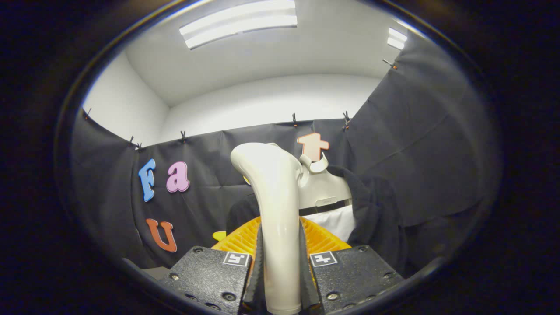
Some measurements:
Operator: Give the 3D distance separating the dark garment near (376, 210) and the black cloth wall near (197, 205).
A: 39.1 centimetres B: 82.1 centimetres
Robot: B
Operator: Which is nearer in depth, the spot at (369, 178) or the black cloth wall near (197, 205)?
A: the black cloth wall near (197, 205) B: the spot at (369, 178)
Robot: B
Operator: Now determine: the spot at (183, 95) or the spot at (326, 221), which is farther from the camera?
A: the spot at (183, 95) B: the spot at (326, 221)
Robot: A
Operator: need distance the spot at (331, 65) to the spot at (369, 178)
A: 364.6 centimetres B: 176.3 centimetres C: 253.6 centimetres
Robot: B
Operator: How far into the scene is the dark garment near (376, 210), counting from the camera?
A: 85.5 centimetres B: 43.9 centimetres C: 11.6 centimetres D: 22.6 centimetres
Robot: D
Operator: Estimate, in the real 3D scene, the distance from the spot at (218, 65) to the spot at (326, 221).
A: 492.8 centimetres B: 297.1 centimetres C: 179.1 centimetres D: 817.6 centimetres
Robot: C
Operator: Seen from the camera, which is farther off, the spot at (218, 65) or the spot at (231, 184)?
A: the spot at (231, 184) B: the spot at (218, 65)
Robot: B
